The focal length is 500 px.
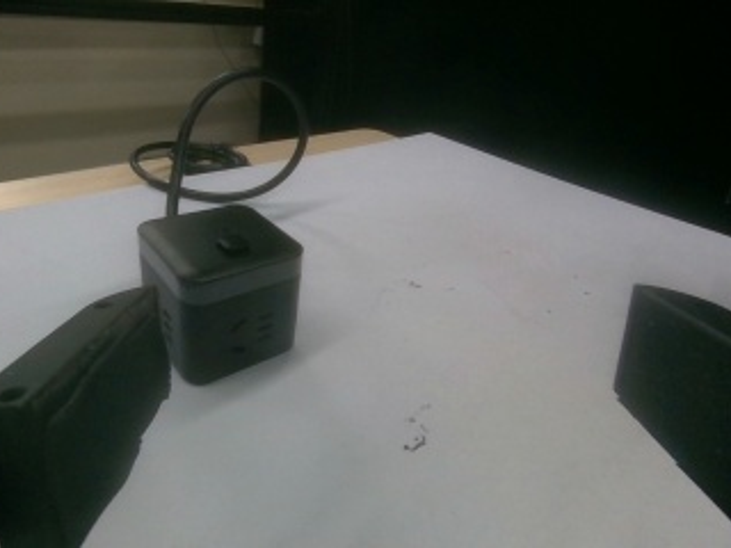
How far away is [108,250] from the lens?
0.303 m

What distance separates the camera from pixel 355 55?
1.412 m

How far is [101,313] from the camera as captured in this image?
78 mm

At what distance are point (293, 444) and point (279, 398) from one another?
2.6cm

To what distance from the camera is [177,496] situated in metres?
0.173

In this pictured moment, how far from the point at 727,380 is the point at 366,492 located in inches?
5.84

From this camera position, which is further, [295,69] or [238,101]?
[238,101]

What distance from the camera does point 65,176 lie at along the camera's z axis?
429 mm

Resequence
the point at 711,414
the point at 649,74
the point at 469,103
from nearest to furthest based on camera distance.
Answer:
the point at 711,414 < the point at 649,74 < the point at 469,103

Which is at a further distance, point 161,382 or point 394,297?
point 394,297

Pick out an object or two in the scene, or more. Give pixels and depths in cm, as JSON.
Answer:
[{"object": "cube", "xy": [220, 293], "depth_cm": 19.9}]

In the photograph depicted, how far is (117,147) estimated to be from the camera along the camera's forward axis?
1.494m

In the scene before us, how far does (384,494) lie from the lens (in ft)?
0.622

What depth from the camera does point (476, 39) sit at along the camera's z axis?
3.296ft

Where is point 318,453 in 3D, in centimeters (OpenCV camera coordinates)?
(-1.9, 7.3, 20.0)

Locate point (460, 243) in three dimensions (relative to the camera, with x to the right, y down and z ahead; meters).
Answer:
(0.072, -0.024, 0.387)

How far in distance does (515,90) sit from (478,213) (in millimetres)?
602

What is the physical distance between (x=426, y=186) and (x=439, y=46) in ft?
2.458
